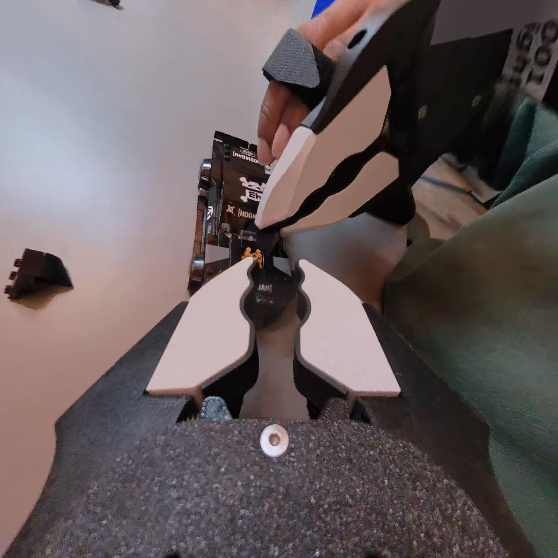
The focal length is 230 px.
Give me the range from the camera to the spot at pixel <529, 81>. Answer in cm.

Approx. 11.4 cm.

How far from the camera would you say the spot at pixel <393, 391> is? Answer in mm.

Approx. 63 mm.

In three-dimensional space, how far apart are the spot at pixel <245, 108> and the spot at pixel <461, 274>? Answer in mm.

Approx. 309 mm.

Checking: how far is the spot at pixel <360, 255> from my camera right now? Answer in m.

Approx. 0.275 m.

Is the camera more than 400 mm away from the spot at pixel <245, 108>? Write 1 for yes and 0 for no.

0

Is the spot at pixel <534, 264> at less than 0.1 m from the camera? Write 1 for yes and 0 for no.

0

